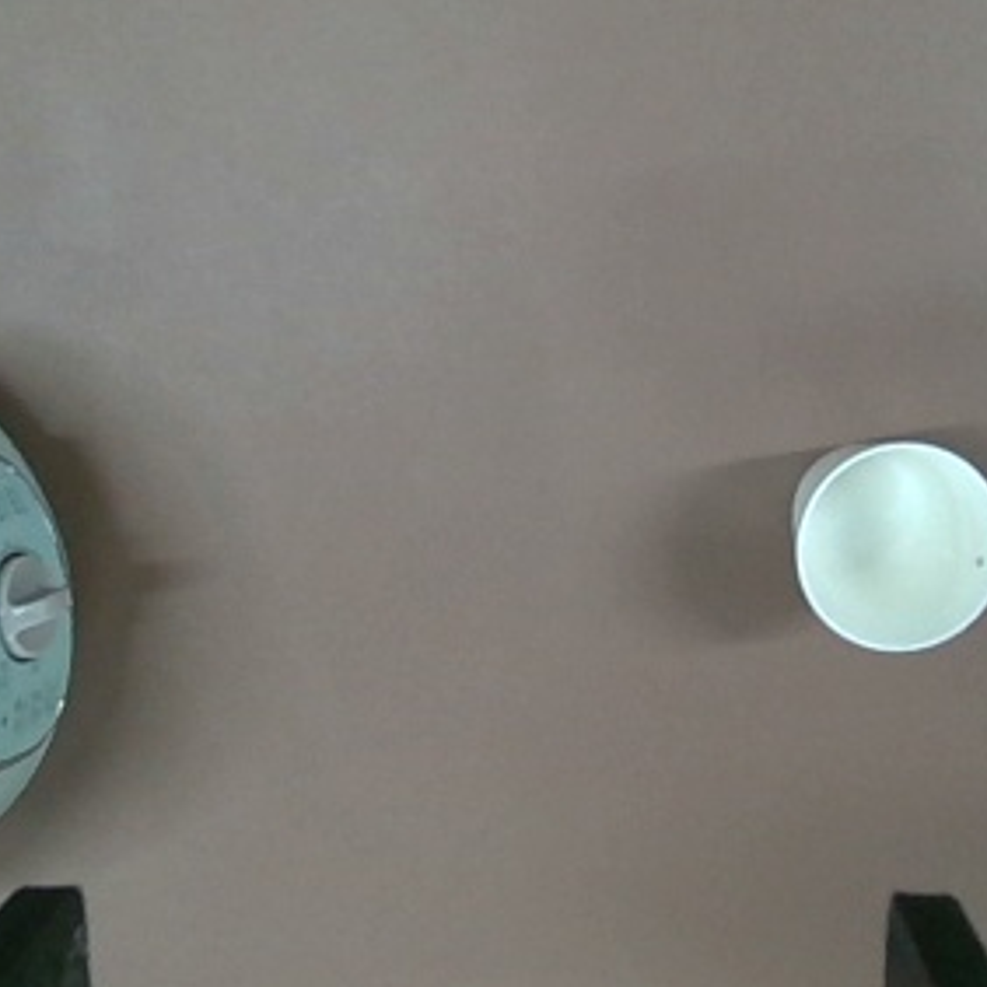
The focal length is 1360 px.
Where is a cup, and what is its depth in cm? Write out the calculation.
Position in the image: (897, 523)
Endpoints: (901, 442), (901, 649)
Size in pixels = 649 − 442 = 207 px
True size ≈ 7.5 cm
Distance = focal length × true size / size in pixels = 1360 × 7.5 / 207 = 49.3 cm
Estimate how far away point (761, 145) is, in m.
0.559
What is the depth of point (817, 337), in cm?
56.8
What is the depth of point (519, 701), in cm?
59.2
